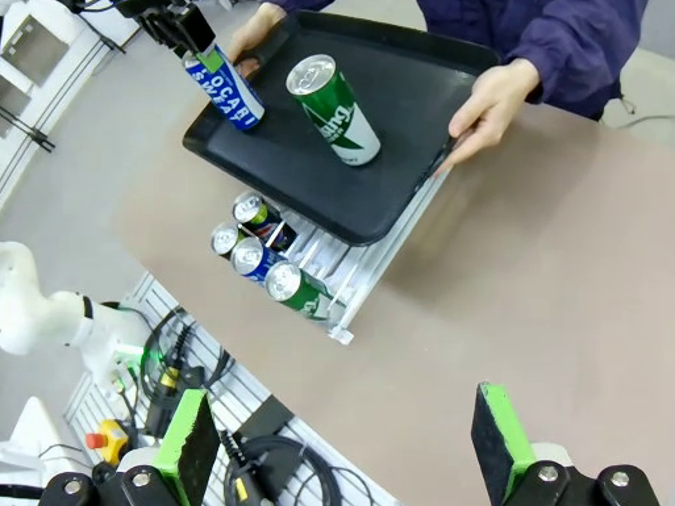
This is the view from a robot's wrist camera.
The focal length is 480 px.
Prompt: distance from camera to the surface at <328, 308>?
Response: 64.2 cm.

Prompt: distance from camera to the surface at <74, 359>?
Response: 239.1 cm.

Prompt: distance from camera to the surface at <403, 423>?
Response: 58.8 cm.

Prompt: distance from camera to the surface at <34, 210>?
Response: 332.9 cm.

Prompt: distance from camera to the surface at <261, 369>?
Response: 71.5 cm.

